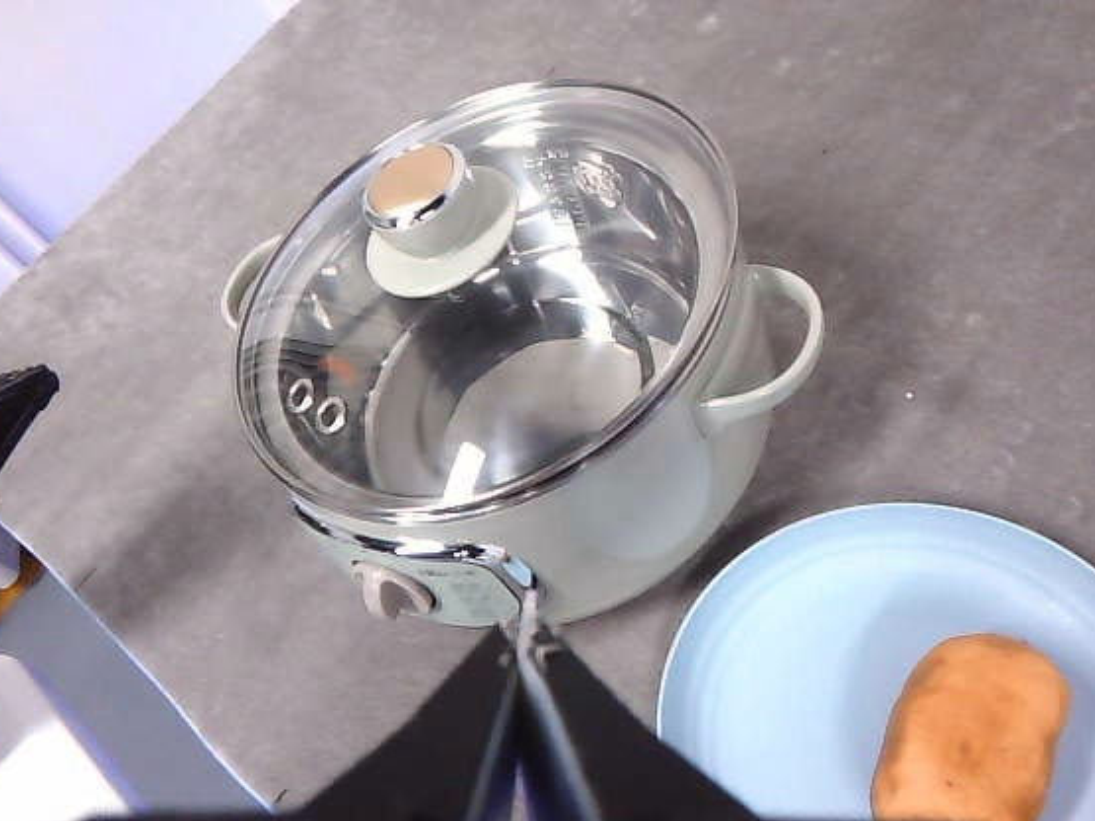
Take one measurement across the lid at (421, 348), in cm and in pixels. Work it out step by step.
Real span ≈ 23.2 cm
Opposite edges: (267, 464), (704, 136)
Apparent span = √((704 − 267)² + (464 − 136)²) = 546 px
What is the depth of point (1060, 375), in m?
0.430
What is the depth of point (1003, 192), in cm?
49.3
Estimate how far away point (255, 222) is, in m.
0.707
